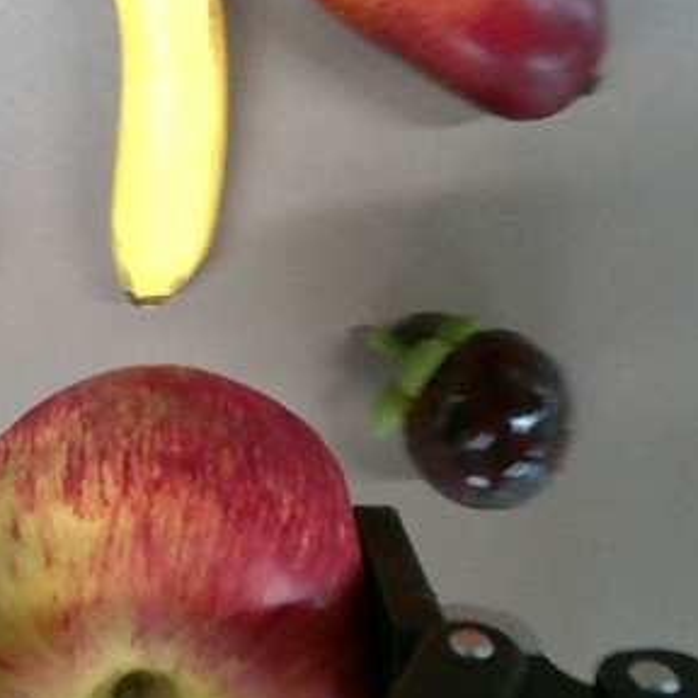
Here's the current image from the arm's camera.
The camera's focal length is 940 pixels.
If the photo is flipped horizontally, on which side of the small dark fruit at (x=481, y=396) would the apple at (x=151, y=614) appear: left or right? Right
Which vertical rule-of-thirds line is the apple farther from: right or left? Right
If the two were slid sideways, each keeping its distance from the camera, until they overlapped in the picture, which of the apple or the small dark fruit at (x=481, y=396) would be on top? The apple
